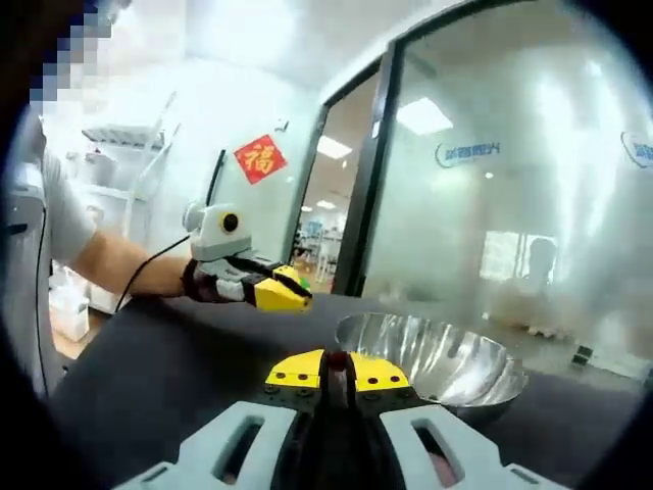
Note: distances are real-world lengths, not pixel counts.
**Quick check: how far is the spot at 433,325 from the spot at 335,98?**
199 centimetres

**How far back is the spot at 516,306 relative to the spot at 433,325, as seen by the camera?**
14 centimetres

**From where the camera stands, is the spot at 492,207 or the spot at 343,81 closer?**
The spot at 492,207

**In this image, is the spot at 208,86 over 90 centimetres away from the camera?**
Yes

**i need the depth for the spot at 335,98**
158 centimetres

**Would you say the spot at 192,117 lies more than 68 centimetres from where the camera is?**
Yes

**Tell me how far it is between the spot at 208,86 and the spot at 492,207.**
234 centimetres

